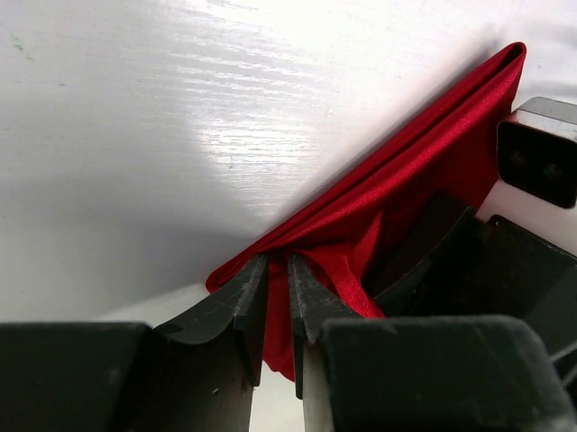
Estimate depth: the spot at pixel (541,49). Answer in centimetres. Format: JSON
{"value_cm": 18.0}

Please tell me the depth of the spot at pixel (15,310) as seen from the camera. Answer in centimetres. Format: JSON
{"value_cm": 11.0}

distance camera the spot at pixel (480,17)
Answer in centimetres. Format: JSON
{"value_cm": 14.6}

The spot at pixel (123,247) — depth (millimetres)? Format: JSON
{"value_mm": 118}

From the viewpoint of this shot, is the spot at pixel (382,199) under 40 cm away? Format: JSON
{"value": true}

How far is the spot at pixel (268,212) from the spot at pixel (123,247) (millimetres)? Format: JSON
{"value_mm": 55}

